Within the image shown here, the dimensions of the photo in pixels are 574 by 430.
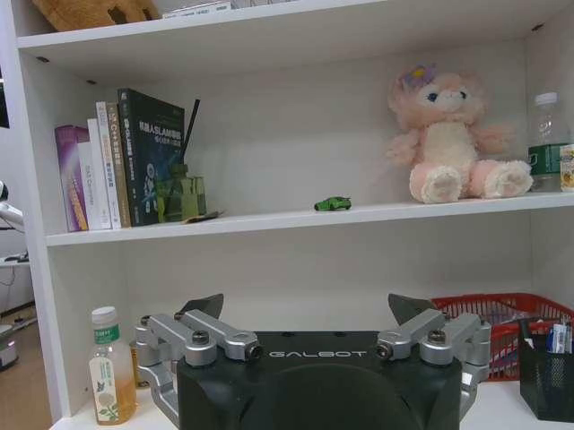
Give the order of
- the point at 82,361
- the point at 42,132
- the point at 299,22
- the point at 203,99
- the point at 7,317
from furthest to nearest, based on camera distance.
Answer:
1. the point at 7,317
2. the point at 203,99
3. the point at 82,361
4. the point at 42,132
5. the point at 299,22

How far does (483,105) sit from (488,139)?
0.075 metres

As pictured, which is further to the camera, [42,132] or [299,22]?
[42,132]

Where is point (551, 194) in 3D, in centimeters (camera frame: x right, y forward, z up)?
(42.3, 56.4, 4.1)

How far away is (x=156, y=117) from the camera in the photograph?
73.0 centimetres

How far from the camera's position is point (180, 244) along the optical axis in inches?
33.88

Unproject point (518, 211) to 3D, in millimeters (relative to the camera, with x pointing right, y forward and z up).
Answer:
(515, 784, 19)

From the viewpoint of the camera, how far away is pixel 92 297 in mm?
749

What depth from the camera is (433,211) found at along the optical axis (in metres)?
0.566

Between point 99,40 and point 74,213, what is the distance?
12.67 inches

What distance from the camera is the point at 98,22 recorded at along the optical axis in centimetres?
62.5

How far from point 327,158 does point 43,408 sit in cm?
229.6

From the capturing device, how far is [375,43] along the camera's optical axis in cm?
70.6

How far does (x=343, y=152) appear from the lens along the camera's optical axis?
0.805 metres

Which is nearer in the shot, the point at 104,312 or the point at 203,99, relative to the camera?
the point at 104,312

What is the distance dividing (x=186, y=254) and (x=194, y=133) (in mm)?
294

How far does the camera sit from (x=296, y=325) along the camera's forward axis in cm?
84.9

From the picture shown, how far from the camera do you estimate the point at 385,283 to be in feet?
2.700

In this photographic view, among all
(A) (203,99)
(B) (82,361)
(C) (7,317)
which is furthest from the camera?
(C) (7,317)

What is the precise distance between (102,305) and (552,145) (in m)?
0.953

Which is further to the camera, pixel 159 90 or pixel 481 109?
pixel 159 90

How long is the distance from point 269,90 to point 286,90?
0.039 metres

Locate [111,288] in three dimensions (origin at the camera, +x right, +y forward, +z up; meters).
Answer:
(-0.411, 0.816, -0.157)
